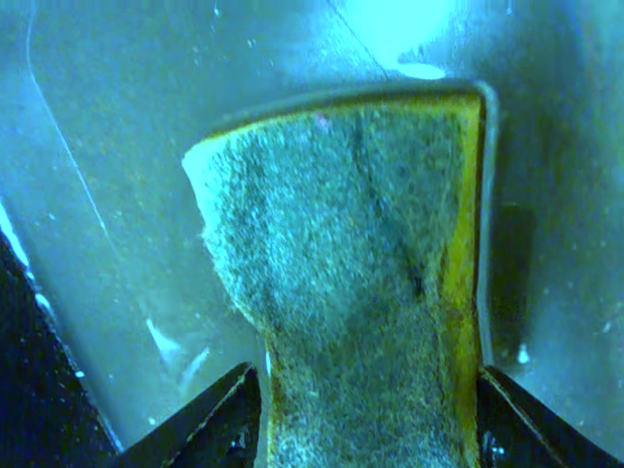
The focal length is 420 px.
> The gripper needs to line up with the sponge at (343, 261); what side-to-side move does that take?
4 millimeters left
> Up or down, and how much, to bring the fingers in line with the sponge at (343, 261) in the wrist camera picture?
33 millimeters up
